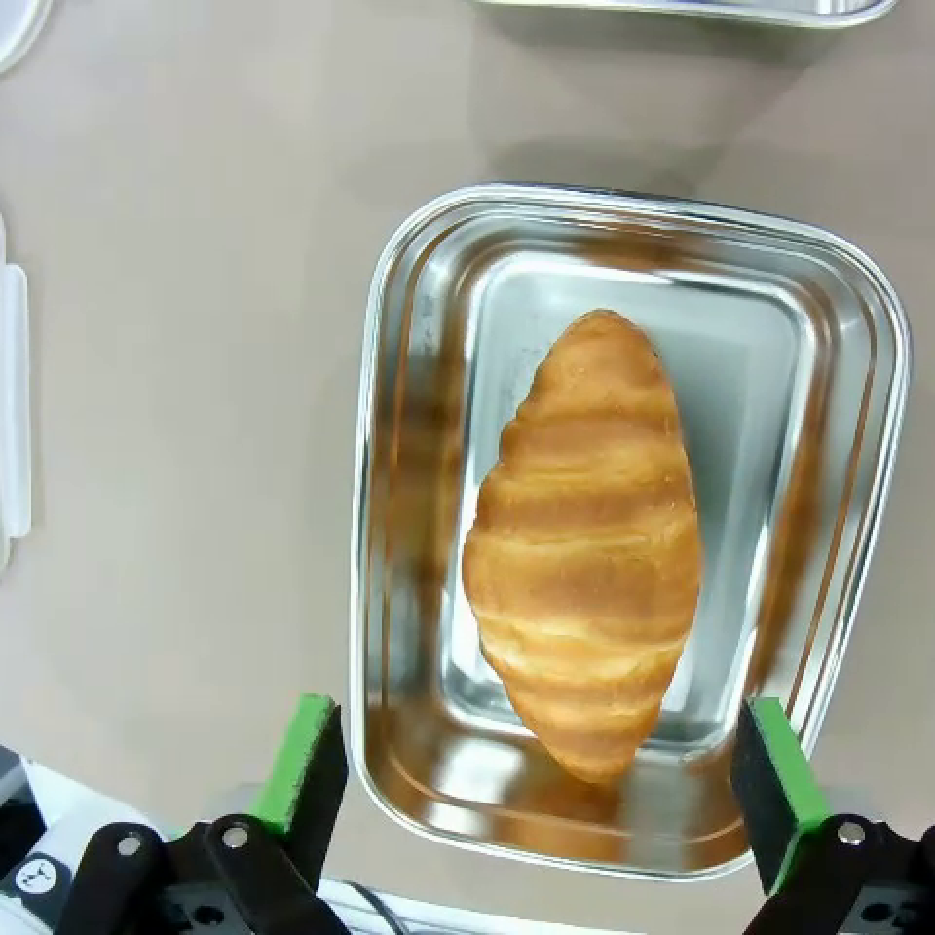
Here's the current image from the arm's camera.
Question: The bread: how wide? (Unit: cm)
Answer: 6.4 centimetres.

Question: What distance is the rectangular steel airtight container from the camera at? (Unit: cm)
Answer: 20.0 centimetres.

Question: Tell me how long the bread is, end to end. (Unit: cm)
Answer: 12.1 centimetres.

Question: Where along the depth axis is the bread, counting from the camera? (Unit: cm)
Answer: 18.3 centimetres.

